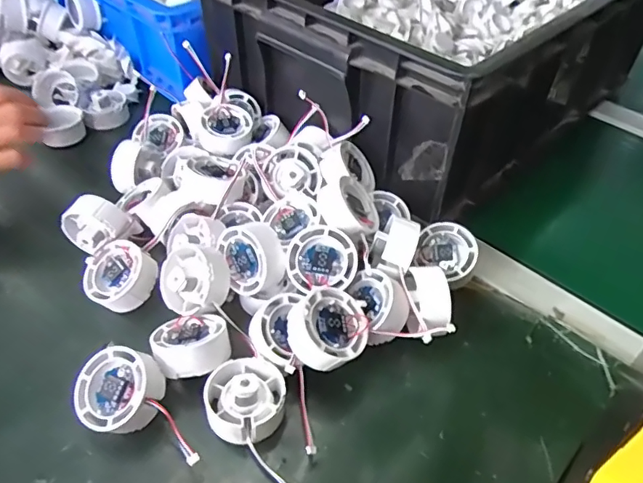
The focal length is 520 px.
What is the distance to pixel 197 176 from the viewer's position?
17.54 inches

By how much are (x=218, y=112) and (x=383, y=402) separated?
13.35 inches

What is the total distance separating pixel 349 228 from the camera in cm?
41.2

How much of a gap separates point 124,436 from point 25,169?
0.321 metres

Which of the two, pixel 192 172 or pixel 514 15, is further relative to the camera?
pixel 514 15

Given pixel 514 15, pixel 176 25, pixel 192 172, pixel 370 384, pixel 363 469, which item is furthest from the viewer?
pixel 514 15

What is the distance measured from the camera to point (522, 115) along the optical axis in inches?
20.97

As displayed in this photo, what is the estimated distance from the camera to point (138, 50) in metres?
0.669

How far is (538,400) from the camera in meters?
0.377

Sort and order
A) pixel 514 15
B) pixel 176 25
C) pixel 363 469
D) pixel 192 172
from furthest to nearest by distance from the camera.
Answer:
pixel 514 15, pixel 176 25, pixel 192 172, pixel 363 469

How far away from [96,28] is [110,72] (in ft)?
0.228

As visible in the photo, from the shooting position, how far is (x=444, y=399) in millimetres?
378

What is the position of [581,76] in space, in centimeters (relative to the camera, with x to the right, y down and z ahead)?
(29.9, -19.0, 59.6)

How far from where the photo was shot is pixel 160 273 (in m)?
0.417

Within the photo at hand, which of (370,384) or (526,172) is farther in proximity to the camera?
(526,172)

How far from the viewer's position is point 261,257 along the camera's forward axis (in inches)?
15.25

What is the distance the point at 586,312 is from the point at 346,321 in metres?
0.209

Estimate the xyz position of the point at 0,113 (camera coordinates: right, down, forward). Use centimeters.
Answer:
(-28.6, -11.4, 46.4)

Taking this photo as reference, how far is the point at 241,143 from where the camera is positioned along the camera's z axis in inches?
21.06

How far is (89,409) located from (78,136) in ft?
1.170

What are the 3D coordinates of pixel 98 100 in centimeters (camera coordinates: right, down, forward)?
(-26.6, -16.8, 62.0)

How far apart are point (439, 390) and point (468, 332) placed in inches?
2.35
